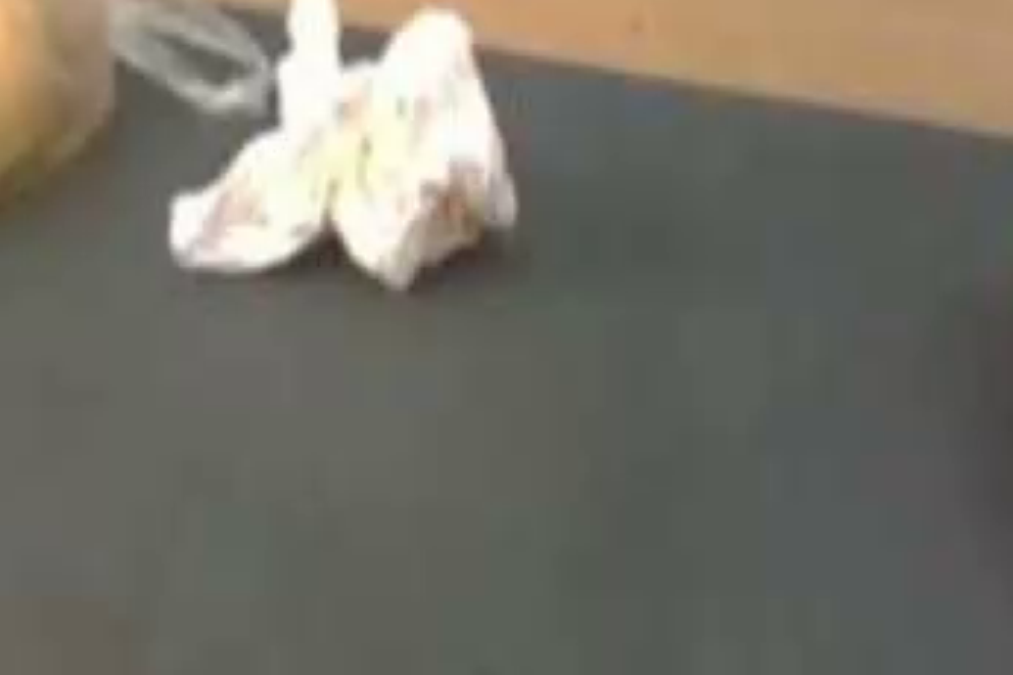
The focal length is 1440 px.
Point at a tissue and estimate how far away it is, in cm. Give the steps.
Pixel: (350, 154)
Edges: (277, 106), (516, 205)
Span in pixels = sqrt((516 - 277)^2 + (205 - 106)^2) = 259 px
Real span ≈ 5.4 cm
Distance from the camera = focal length * real span / span in pixels = 1440 * 5.4 / 259 = 30.0 cm
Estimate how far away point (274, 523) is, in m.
0.238
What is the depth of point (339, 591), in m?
0.228
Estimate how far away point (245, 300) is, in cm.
28.8
